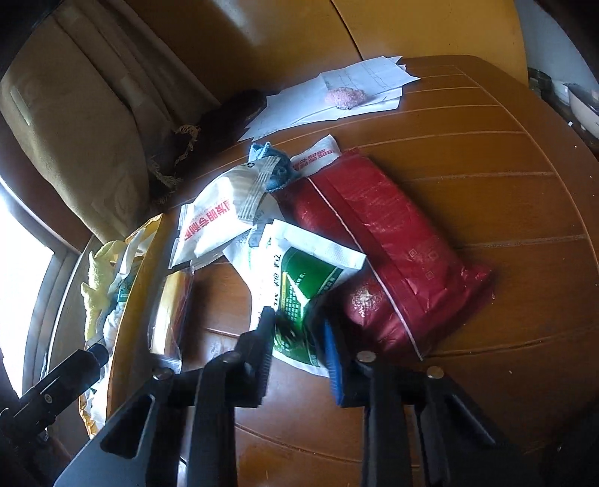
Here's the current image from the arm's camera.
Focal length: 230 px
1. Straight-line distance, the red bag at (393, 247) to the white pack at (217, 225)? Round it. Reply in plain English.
14 centimeters
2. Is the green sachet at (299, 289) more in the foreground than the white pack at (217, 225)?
yes
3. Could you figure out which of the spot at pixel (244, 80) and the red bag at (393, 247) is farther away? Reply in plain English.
The spot at pixel (244, 80) is deeper.
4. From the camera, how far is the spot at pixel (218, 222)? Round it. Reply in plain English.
The depth is 18 centimeters.
